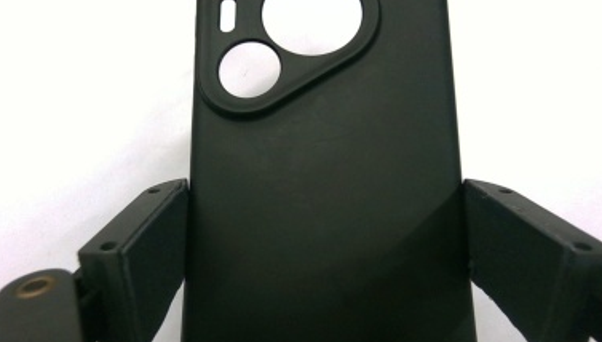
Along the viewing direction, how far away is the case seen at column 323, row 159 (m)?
Roughly 0.086 m
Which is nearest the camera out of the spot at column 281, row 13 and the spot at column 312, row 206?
The spot at column 312, row 206
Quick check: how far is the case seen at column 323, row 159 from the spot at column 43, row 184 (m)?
Roughly 0.125 m
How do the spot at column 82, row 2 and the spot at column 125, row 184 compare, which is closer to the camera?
The spot at column 125, row 184
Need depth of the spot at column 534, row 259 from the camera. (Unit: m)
Roughly 0.065 m
